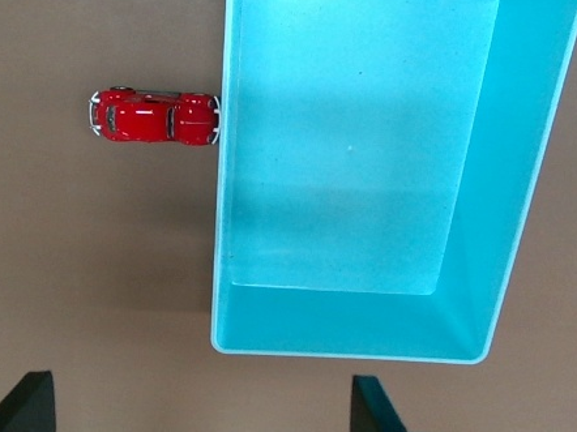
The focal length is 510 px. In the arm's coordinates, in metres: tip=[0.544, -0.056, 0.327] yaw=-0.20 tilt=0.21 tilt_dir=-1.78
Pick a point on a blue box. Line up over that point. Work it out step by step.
Blue box: at (531, 138)
Spot straight below the gripper: (223, 184)
Error right in the image: about 0.234 m
Error up in the image: about 0.033 m
Image right, in the arm's axes = (cos(yaw), sin(yaw)) = (cos(-0.20), sin(-0.20)) = (0.980, -0.199)
Image up, in the arm's axes = (-sin(yaw), cos(yaw)) = (0.199, 0.980)
Move = error right * image right + error up * image up = 0.234 * (0.980, -0.199) + 0.033 * (0.199, 0.980) = (0.236, -0.014) m
New position = tip + move = (0.544, -0.056) + (0.236, -0.014) = (0.780, -0.070) m
Length of the move = sqrt(0.236^2 + (-0.014)^2) = 0.236 m
Lined up before moving (within 0.02 m)? 0.236 >= 0.02, so no
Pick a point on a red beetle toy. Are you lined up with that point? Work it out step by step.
Red beetle toy: at (153, 118)
Spot straight below the gripper: (223, 184)
Error right in the image: about -0.060 m
Error up in the image: about 0.041 m
Image right, in the arm's axes = (cos(yaw), sin(yaw)) = (cos(-0.20), sin(-0.20)) = (0.980, -0.199)
Image up, in the arm's axes = (-sin(yaw), cos(yaw)) = (0.199, 0.980)
Move = error right * image right + error up * image up = -0.060 * (0.980, -0.199) + 0.041 * (0.199, 0.980) = (-0.051, 0.052) m
New position = tip + move = (0.544, -0.056) + (-0.051, 0.052) = (0.493, -0.004) m
Length of the move = sqrt((-0.051)^2 + 0.052^2) = 0.073 m
Lined up (within 0.02 m)? 0.073 >= 0.02, so no
